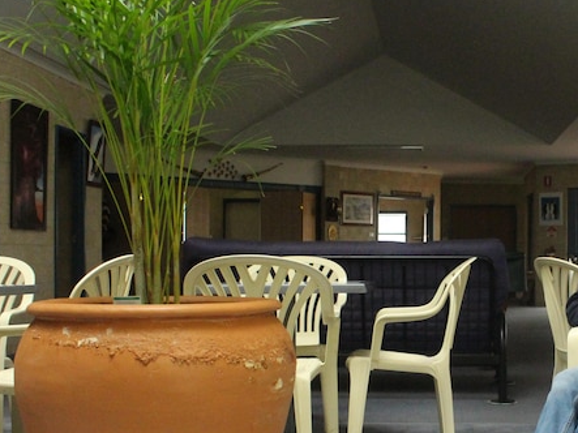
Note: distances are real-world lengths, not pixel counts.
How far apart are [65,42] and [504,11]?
702 centimetres

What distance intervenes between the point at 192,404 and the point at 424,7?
8.88 metres

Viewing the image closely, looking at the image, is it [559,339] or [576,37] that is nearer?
[559,339]

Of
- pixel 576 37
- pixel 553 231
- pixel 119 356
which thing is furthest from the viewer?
pixel 553 231

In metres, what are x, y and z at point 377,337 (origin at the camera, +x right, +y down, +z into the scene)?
(0.33, 0.45, 3.65)

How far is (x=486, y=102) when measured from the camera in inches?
533

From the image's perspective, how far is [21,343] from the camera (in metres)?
2.26

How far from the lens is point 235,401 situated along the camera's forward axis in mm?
2129

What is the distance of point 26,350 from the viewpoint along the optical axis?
2.23m

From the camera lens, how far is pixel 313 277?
306cm

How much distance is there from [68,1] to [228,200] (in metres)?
14.4

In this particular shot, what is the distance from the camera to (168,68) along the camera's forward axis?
239 centimetres

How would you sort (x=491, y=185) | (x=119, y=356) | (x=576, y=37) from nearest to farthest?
(x=119, y=356) < (x=576, y=37) < (x=491, y=185)

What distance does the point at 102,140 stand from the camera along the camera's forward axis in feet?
32.6

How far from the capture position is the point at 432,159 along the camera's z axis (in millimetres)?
16133

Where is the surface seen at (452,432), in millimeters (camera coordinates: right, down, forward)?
(614, 816, 3665)

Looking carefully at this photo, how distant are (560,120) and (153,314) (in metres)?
10.6

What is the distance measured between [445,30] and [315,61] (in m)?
2.11

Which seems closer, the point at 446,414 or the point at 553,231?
the point at 446,414

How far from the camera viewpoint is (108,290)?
12.3 ft

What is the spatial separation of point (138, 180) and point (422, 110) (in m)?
12.1

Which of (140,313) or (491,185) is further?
(491,185)

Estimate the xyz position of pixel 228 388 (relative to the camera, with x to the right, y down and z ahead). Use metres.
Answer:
(-0.13, 0.37, 2.12)
